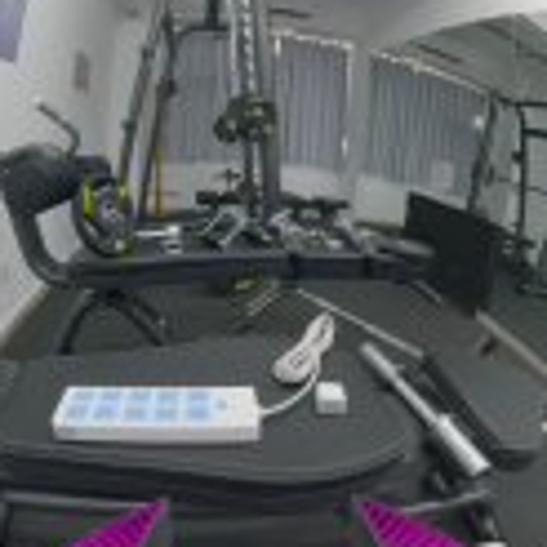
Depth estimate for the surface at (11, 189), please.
0.75 m
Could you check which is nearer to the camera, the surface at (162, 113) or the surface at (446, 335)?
the surface at (446, 335)
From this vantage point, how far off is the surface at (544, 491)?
0.97 m
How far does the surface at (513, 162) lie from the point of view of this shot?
4.41 m
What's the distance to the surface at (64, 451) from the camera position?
0.44 m
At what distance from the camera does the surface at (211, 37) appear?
3.95 m
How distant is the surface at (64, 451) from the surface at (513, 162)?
5.65 m
